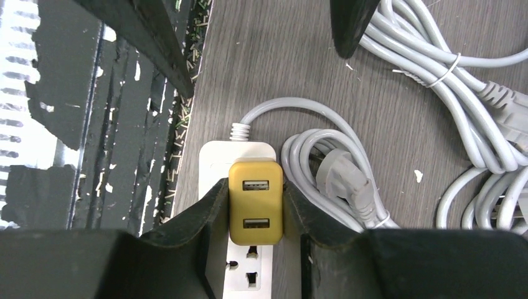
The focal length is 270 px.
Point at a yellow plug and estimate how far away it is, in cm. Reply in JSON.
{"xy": [255, 174], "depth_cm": 12.7}
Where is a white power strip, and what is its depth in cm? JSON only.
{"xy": [248, 272], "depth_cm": 17.3}
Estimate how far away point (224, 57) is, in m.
0.20
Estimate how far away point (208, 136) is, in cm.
20.5
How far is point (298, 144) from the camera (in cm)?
19.1
